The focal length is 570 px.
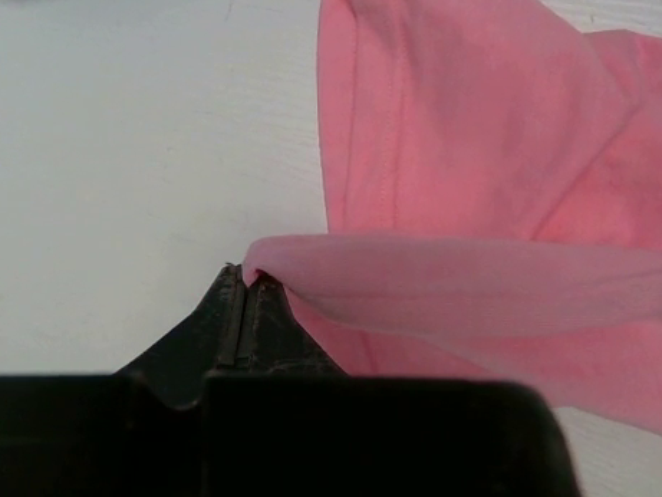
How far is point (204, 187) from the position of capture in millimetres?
277

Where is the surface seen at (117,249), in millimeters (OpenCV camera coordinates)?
(-113, 1, 288)

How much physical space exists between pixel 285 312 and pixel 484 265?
147 millimetres

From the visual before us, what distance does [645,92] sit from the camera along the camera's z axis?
229mm

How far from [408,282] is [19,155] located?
225 mm

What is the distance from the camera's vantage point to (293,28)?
10.42 inches

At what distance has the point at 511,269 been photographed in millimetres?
238

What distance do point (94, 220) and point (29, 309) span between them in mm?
65

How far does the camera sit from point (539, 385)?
0.804ft

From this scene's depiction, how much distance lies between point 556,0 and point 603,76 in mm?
41

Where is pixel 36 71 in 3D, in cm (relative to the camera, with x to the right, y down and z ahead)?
(-16.4, -9.9, 29.4)

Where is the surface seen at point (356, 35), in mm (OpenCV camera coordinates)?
(12, -97, 254)

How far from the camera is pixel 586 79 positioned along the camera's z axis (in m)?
0.230

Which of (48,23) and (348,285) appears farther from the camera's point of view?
(48,23)

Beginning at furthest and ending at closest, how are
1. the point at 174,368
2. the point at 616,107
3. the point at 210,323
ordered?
the point at 616,107, the point at 210,323, the point at 174,368

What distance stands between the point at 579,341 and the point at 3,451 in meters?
0.241

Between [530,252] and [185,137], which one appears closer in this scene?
[530,252]

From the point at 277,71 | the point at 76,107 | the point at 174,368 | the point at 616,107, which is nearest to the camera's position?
the point at 174,368

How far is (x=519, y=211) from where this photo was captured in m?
0.238

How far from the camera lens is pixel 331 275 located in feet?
0.782

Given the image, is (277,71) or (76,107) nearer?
(277,71)

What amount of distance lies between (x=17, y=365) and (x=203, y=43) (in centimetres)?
20.5

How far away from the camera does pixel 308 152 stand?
266 millimetres
